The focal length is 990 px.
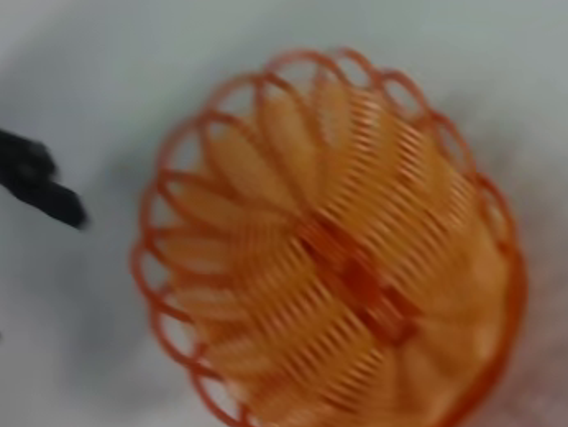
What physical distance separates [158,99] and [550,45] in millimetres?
198

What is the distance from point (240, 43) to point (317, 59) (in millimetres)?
70

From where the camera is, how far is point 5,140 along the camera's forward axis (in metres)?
0.403

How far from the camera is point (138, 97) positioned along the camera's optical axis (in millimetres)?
492

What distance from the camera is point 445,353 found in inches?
12.56

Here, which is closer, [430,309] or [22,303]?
[430,309]

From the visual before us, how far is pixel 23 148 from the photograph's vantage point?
1.319 feet

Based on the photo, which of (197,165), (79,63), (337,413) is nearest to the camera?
(337,413)

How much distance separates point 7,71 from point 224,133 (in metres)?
0.222

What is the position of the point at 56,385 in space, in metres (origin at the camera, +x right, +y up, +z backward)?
(-0.093, -0.070, -0.423)

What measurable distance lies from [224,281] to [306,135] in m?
0.065

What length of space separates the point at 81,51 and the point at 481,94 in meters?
0.250

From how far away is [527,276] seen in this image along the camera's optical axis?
0.328 meters

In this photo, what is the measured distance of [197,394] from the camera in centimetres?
38.0

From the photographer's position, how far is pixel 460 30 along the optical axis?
0.398 m

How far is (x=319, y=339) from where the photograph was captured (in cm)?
34.2

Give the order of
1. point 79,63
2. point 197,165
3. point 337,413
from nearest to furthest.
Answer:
point 337,413 < point 197,165 < point 79,63

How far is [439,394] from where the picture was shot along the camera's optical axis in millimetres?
310

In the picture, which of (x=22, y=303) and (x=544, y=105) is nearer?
(x=544, y=105)

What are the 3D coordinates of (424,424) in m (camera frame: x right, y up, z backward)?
(0.042, -0.064, -0.303)

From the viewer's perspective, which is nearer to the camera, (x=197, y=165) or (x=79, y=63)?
(x=197, y=165)

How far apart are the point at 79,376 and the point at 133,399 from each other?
0.034 m

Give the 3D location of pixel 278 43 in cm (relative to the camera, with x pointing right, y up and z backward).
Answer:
(-0.3, 7.9, -45.7)
